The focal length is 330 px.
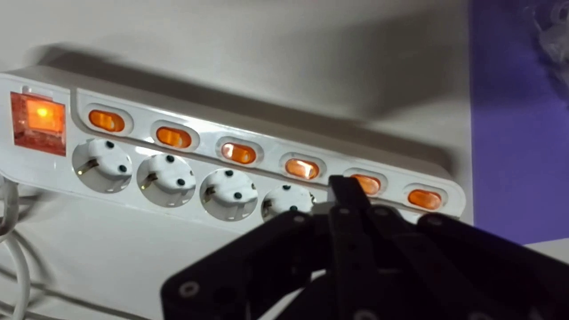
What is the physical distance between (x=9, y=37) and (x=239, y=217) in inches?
7.70

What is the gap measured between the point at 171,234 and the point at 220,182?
83 millimetres

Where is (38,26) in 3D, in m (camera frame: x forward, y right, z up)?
(0.216, -0.164, 0.090)

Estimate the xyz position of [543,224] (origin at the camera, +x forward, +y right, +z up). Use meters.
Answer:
(0.268, 0.210, -0.051)

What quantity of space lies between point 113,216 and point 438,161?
26.4cm

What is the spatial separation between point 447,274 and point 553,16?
0.207 metres

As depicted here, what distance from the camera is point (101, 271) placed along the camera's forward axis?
0.296 meters

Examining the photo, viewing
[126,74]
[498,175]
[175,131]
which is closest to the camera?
[175,131]

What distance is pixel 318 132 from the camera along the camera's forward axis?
0.239m

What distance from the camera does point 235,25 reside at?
0.213 m

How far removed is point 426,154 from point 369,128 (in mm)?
48

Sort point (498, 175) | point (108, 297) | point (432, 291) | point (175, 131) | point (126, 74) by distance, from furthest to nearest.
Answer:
1. point (108, 297)
2. point (498, 175)
3. point (126, 74)
4. point (175, 131)
5. point (432, 291)

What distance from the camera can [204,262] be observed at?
3.77 inches

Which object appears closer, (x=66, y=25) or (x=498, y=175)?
(x=66, y=25)

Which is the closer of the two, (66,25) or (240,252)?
(240,252)

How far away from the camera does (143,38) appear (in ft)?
0.713

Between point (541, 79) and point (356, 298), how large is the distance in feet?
0.763

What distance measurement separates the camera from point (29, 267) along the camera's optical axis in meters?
0.297

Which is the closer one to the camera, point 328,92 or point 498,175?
point 328,92

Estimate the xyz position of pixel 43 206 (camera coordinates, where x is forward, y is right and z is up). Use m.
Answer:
(0.271, -0.201, -0.037)

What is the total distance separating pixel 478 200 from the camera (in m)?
0.259

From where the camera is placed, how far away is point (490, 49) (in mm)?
215

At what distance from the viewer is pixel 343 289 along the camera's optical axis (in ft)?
0.255
